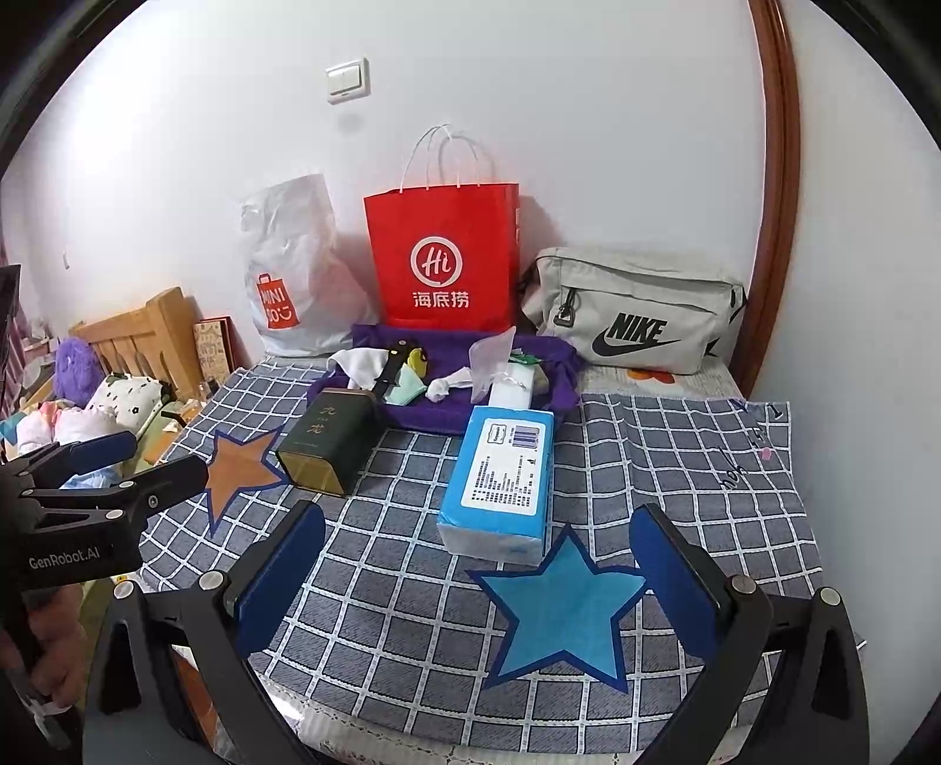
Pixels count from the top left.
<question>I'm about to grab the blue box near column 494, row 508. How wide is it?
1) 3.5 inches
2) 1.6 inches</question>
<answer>1</answer>
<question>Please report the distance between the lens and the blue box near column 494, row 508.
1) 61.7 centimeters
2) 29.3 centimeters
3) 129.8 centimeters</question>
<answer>2</answer>
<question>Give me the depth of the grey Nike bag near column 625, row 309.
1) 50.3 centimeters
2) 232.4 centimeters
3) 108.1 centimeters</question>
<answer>1</answer>
